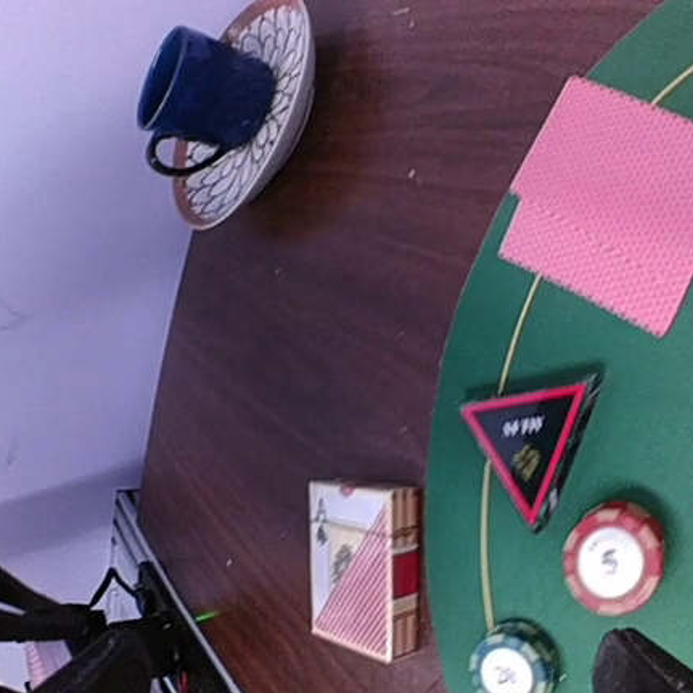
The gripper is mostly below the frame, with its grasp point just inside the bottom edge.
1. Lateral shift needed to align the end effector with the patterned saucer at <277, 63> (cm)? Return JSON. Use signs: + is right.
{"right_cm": -7.3}
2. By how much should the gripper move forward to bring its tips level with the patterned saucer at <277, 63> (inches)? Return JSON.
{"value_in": 15.6}
